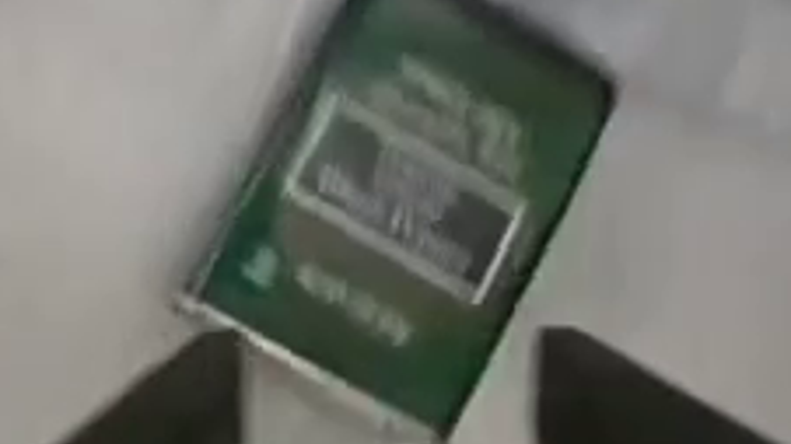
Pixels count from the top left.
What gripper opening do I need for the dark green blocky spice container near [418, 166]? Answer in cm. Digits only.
5.8

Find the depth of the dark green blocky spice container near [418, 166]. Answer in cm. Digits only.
21.7

